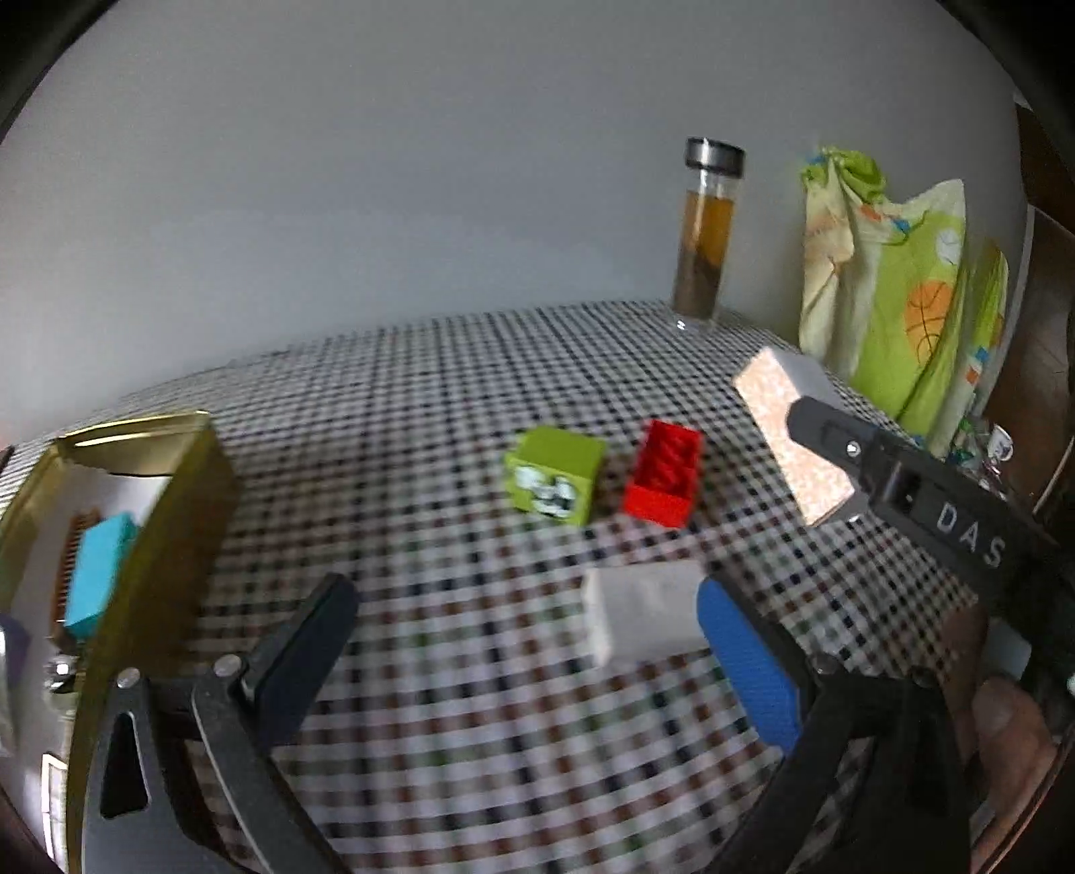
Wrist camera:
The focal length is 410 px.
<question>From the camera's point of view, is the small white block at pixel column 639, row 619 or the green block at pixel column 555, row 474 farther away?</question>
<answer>The green block.</answer>
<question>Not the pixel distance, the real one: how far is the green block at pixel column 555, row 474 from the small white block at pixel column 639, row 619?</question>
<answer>Around 2.9 inches.</answer>
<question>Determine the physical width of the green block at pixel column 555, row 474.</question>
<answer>Around 1.7 inches.</answer>
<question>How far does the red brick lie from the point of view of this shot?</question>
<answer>Around 7.9 inches.</answer>
